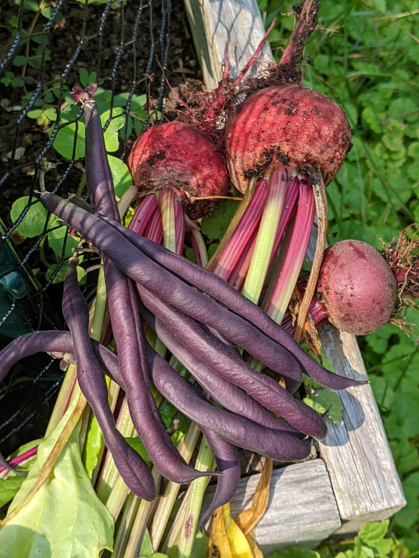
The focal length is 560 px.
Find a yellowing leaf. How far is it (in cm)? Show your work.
Position in the image: (257, 501)
Opposite edges: (244, 533), (272, 461)
Size in pixels = √((272 − 244)² + (533 − 461)²) = 77 px
Actual size ≈ 4.2 cm
Depth = focal length × actual size ÷ size in pixels = 560 × 4.2 ÷ 77 = 30.5 cm
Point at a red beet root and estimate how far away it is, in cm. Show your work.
Position in the image: (286, 133)
Opposite edges: (225, 140), (348, 125)
Size in pixels = √((348 − 225)² + (140 − 125)²) = 124 px
Actual size ≈ 6.8 cm
Depth = focal length × actual size ÷ size in pixels = 560 × 6.8 ÷ 124 = 30.7 cm
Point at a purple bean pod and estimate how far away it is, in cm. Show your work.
Position in the image: (173, 287)
Opposite edges: (41, 197), (300, 376)
Size in pixels = √((300 − 41)² + (376 − 197)²) = 315 px
Actual size ≈ 14.3 cm
Depth = focal length × actual size ÷ size in pixels = 560 × 14.3 ÷ 315 = 25.4 cm
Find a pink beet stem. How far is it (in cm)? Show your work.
Position in the image: (294, 252)
Opposite edges: (276, 322), (308, 177)
Size in pixels = √((308 − 276)² + (322 − 177)²) = 148 px
Actual size ≈ 8.1 cm
Depth = focal length × actual size ÷ size in pixels = 560 × 8.1 ÷ 148 = 30.6 cm
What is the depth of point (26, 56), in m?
0.379
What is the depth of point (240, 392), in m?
0.260
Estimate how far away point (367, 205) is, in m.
0.434
